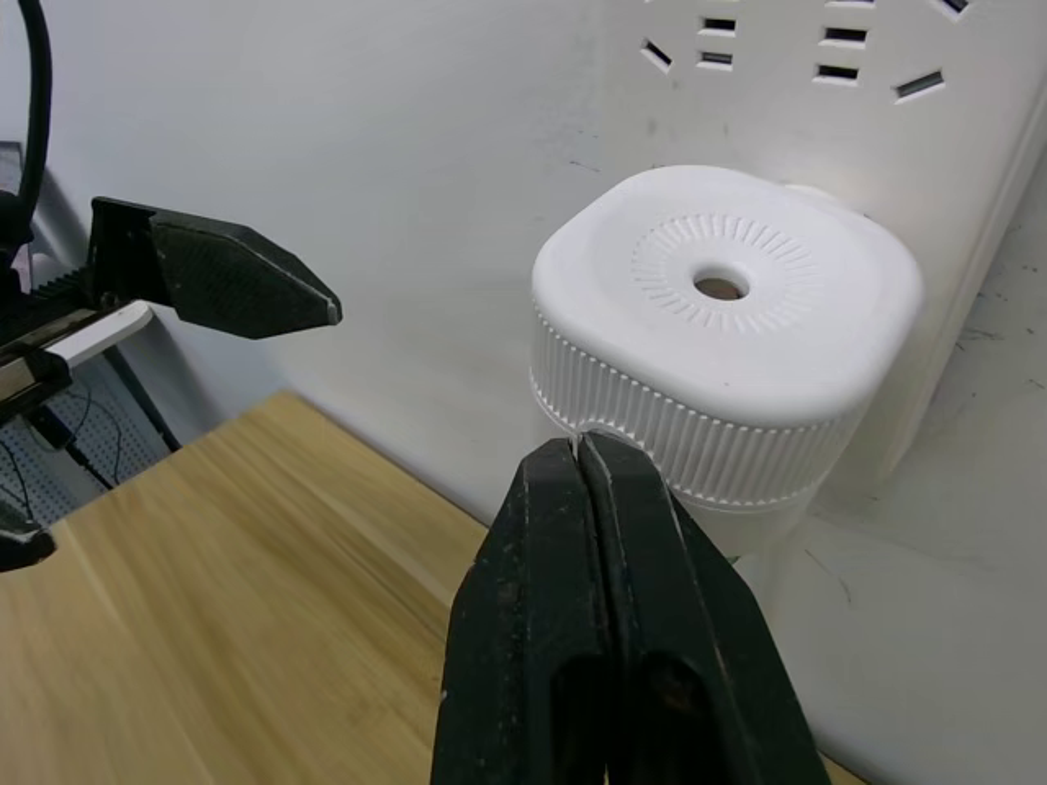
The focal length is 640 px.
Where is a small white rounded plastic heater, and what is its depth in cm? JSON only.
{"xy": [725, 314], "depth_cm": 10.0}
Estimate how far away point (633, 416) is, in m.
0.095
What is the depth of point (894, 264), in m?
0.107
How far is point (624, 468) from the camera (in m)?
0.080
